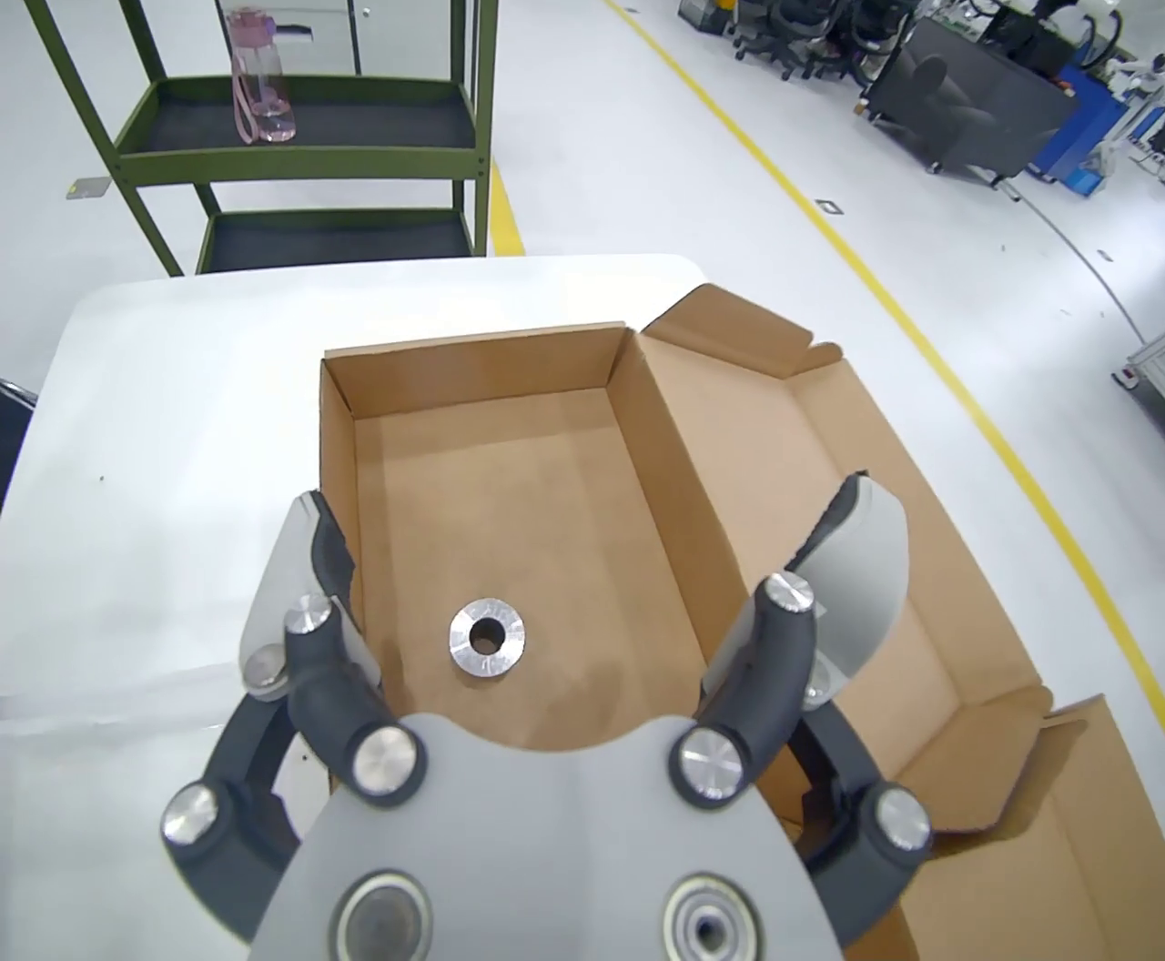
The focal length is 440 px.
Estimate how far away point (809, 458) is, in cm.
36.0
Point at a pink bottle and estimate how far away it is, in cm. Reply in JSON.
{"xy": [258, 78], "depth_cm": 74.4}
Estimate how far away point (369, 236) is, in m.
1.10
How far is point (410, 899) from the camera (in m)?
0.04
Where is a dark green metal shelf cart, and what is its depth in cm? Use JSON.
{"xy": [300, 156], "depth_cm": 73.3}
